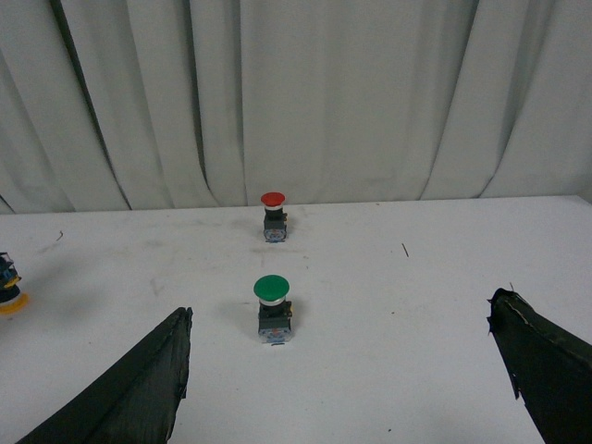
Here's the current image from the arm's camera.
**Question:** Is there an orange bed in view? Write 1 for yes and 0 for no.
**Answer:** 0

**Question:** Locate a yellow button with one point. Answer 'N/A' if you can't see it.
**Answer:** column 7, row 289

